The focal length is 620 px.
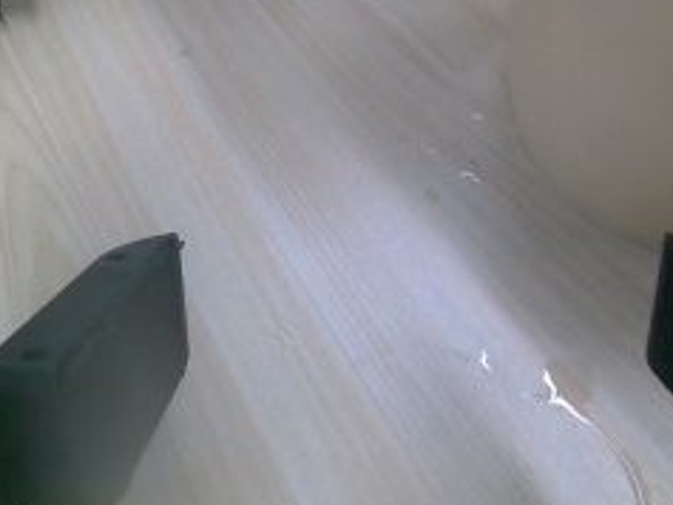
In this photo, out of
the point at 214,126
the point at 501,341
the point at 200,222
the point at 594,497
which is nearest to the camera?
the point at 594,497

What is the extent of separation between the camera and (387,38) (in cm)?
24.6

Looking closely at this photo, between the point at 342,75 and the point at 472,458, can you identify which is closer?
the point at 472,458

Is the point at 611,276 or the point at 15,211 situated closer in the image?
the point at 611,276

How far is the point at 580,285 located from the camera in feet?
0.590

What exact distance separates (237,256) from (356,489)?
82 mm

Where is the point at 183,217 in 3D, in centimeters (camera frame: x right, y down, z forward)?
(-5.2, -1.2, 21.4)

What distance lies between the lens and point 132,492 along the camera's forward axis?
170 millimetres

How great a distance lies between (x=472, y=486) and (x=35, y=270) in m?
0.155

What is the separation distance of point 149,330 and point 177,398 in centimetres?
10.3

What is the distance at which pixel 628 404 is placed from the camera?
0.162 meters

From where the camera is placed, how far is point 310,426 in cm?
17.1

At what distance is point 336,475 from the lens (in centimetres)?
16.4

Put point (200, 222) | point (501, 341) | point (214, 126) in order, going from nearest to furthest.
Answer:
point (501, 341) → point (200, 222) → point (214, 126)

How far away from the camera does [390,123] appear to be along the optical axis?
0.222 metres

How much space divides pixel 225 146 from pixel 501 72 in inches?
4.19

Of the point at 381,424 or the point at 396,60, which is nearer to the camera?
the point at 381,424

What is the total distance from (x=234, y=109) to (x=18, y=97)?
0.096 m

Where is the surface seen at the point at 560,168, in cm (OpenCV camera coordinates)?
(7.0, -2.6, 18.8)

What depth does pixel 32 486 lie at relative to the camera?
68 mm

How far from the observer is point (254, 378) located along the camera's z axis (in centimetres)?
18.1

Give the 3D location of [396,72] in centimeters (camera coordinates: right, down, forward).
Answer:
(2.3, -7.0, 23.5)

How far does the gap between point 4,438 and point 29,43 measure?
0.259m
